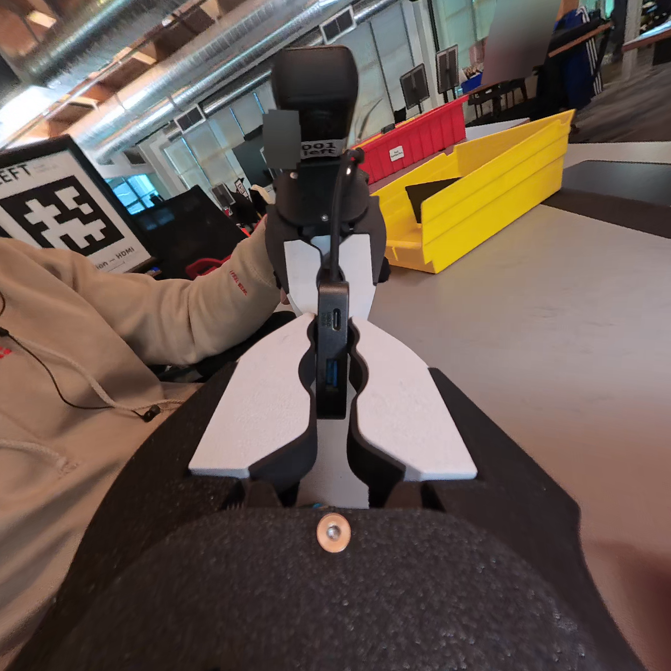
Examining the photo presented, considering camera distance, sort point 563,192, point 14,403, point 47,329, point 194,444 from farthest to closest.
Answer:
1. point 563,192
2. point 47,329
3. point 14,403
4. point 194,444

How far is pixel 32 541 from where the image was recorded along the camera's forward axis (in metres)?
0.23

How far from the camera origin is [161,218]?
1092 millimetres

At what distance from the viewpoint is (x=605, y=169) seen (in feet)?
1.44

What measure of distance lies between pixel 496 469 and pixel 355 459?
3.3cm

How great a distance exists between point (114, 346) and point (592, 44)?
4.04 meters

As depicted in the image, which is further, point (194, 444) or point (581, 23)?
point (581, 23)

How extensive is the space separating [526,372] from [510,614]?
217mm

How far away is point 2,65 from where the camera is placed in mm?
2633

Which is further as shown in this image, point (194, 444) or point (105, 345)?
point (105, 345)

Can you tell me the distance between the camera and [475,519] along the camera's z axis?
0.06 meters

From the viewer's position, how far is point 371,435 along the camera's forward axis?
0.07 meters

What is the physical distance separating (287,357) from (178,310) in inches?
15.47

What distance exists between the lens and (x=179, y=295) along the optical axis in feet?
1.40

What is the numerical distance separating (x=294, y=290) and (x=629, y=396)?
229mm

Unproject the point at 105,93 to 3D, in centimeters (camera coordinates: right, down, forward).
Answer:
(-361.4, -380.2, 441.7)

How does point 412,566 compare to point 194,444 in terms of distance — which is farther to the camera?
point 194,444

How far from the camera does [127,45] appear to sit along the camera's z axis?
2.84m

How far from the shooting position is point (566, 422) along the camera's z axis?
180 millimetres

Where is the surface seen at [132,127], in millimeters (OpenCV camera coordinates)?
(-3563, -3643, 4915)

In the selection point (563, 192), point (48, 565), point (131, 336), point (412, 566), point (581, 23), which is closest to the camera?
point (412, 566)

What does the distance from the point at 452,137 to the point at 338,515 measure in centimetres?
107.3

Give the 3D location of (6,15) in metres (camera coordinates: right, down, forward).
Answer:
(-3.279, -3.189, 2.797)
